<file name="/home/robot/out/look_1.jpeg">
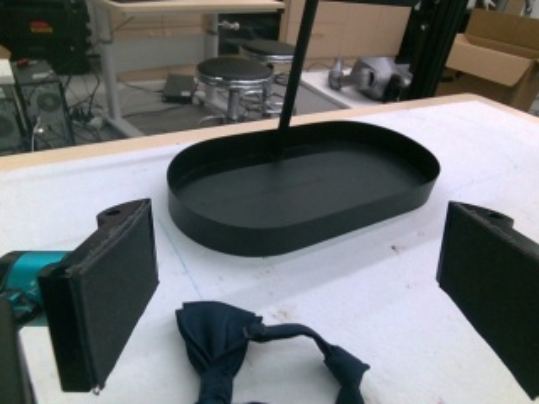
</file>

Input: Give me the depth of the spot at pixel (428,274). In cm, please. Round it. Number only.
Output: 30
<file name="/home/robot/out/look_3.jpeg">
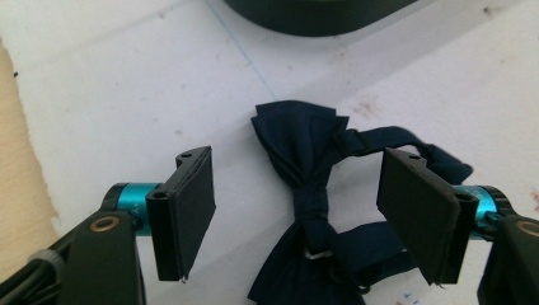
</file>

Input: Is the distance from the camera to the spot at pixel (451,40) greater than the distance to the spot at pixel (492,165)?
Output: yes
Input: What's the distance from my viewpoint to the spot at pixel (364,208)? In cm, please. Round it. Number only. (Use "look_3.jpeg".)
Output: 15
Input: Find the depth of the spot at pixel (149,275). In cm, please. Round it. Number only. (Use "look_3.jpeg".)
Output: 13
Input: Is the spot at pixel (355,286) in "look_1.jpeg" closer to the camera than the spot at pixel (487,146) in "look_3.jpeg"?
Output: no
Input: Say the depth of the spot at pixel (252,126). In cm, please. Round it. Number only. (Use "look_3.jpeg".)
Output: 17
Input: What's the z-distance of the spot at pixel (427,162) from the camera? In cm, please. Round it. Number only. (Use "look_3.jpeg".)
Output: 14
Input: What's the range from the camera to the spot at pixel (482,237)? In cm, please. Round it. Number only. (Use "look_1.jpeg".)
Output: 9
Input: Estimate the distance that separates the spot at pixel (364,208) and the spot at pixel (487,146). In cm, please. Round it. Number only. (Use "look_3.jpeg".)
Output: 9
